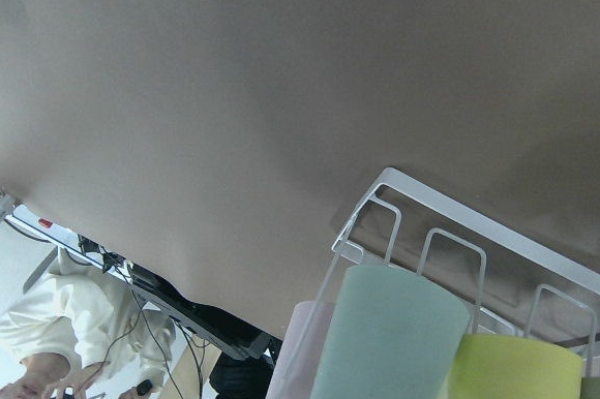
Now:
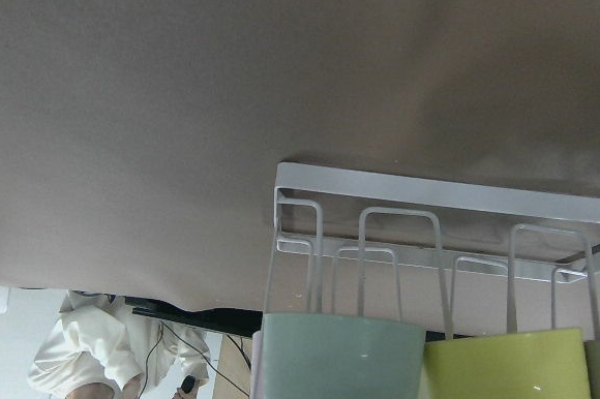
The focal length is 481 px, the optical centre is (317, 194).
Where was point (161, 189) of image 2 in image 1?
[272, 161]
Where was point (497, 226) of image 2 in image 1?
[520, 288]
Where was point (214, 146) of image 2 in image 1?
[347, 136]
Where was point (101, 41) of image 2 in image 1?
[333, 30]
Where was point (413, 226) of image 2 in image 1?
[453, 265]
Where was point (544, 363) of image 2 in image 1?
[552, 373]
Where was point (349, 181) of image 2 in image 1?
[434, 199]
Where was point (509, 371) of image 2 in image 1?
[524, 370]
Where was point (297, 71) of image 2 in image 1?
[452, 98]
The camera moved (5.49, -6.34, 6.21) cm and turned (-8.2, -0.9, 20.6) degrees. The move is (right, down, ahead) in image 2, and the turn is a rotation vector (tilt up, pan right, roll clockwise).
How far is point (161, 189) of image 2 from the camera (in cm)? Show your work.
Match in image 1: (272, 161)
Lens distortion: small
Corrected for the turn = (272, 161) rotated by (8.2, 0.9, -20.6) degrees = (257, 109)
Disparity in x = 257 − 161 = 96 px
Pixels from centre = 257 − 317 = -60 px
Depth = (focal length × move right − pixels from centre × move ahead) ÷ disparity = (481 × 5.49 − (-60) × 6.21) ÷ 96 = (2640.69 − (-372.6)) ÷ 96 = 3013.29 ÷ 96 = 31.4 cm
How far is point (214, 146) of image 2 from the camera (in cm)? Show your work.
Match in image 1: (347, 136)
Lens distortion: small
Corrected for the turn = (347, 136) rotated by (8.2, 0.9, -20.6) degrees = (320, 57)
Disparity in x = 320 − 214 = 106 px
Pixels from centre = 320 − 317 = 3 px
Depth = (focal length × move right − pixels from centre × move ahead) ÷ disparity = (481 × 5.49 − 3 × 6.21) ÷ 106 = (2640.69 − 18.63) ÷ 106 = 2622.06 ÷ 106 = 24.7 cm
